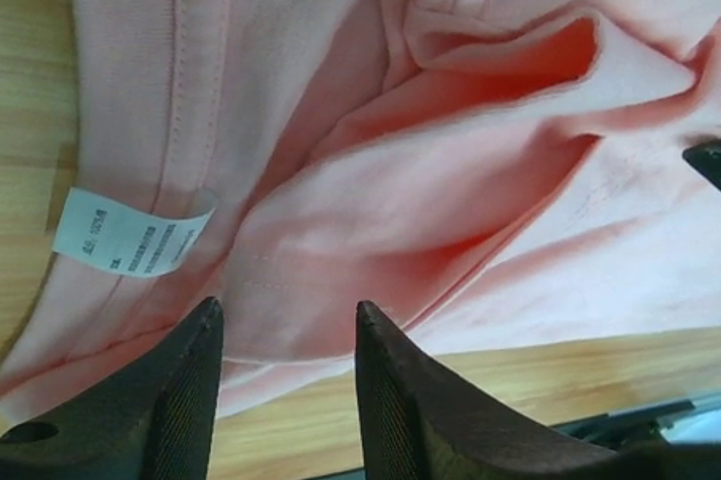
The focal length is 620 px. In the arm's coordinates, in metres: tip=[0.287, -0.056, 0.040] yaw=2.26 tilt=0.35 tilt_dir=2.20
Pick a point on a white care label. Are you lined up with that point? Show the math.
White care label: pixel (123, 240)
Going straight down, the gripper lands at: (273, 281)
Gap right in the picture ≈ -0.032 m
Gap up in the picture ≈ 0.015 m
Picture right, in the arm's axes = (cos(yaw), sin(yaw)) = (cos(2.26), sin(2.26)) = (-0.636, 0.772)
Picture up, in the arm's axes = (-sin(yaw), cos(yaw)) = (-0.772, -0.636)
Move = gap right × picture right + gap up × picture up = -0.032 × (-0.636, 0.772) + 0.015 × (-0.772, -0.636) = (0.009, -0.034) m
New position = tip + move = (0.287, -0.056) + (0.009, -0.034) = (0.296, -0.090) m
Distance to move = √(0.009² + (-0.034)²) = 0.035 m
Lined up (within 0.02 m)? 0.035 ≥ 0.02, so no
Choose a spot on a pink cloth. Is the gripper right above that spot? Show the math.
Pink cloth: pixel (437, 118)
Going straight down, the gripper lands at: (273, 281)
Gap right in the picture ≈ 0.035 m
Gap up in the picture ≈ 0.045 m
Picture right, in the arm's axes = (cos(yaw), sin(yaw)) = (cos(2.26), sin(2.26)) = (-0.636, 0.772)
Picture up, in the arm's axes = (-sin(yaw), cos(yaw)) = (-0.772, -0.636)
Move = gap right × picture right + gap up × picture up = 0.035 × (-0.636, 0.772) + 0.045 × (-0.772, -0.636) = (-0.057, -0.002) m
New position = tip + move = (0.287, -0.056) + (-0.057, -0.002) = (0.230, -0.058) m
Distance to move = √((-0.057)² + (-0.002)²) = 0.057 m
Lined up (within 0.02 m)? 0.057 ≥ 0.02, so no
